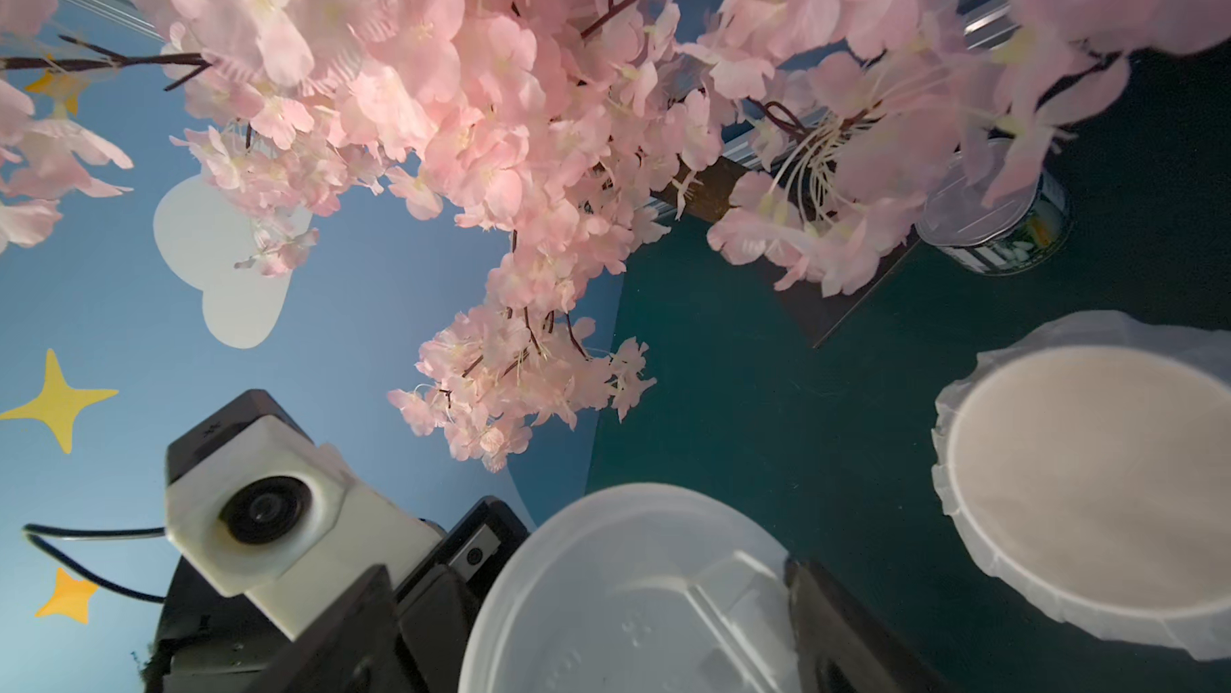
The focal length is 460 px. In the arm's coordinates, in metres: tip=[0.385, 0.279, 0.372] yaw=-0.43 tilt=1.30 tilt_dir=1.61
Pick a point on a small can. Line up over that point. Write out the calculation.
Small can: pixel (1000, 224)
Where the gripper would land: (1143, 646)
Offset right in the image ≈ 0.052 m, ignoring height (the point only appears left of the landing spot because of the viewpoint)
Offset up in the image ≈ 0.222 m
Image right, in the arm's axes = (cos(yaw), sin(yaw)) = (cos(-0.43), sin(-0.43)) = (0.909, -0.417)
Image up, in the arm's axes = (-sin(yaw), cos(yaw)) = (0.417, 0.909)
Move = offset right × image right + offset up × image up = 0.052 × (0.909, -0.417) + 0.222 × (0.417, 0.909) = (0.140, 0.180) m
New position = tip + move = (0.385, 0.279) + (0.140, 0.180) = (0.525, 0.459) m
Length of the move = √(0.140² + 0.180²) = 0.228 m
Lined up before moving (within 0.02 m)? 0.228 ≥ 0.02, so no
